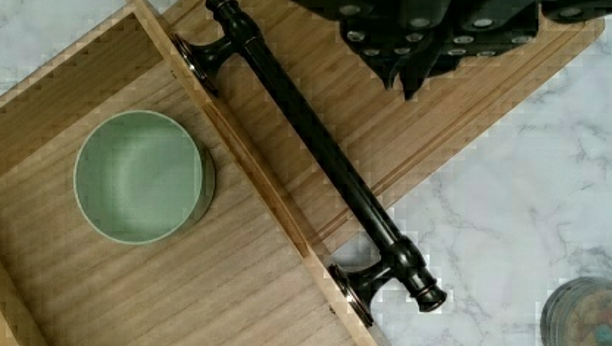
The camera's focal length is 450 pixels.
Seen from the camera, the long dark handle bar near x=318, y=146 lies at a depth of 36.1 cm.
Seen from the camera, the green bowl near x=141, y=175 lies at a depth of 42.3 cm.
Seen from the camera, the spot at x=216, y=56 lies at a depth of 37.1 cm.
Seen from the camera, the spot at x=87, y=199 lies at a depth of 38.8 cm.
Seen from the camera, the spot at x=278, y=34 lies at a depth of 44.6 cm.
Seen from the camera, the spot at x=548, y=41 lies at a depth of 42.3 cm.
